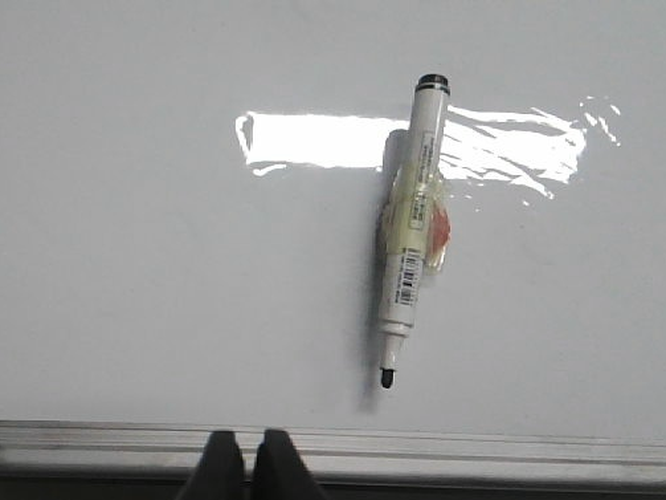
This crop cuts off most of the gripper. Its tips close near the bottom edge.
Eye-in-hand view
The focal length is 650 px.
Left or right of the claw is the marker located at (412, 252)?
right
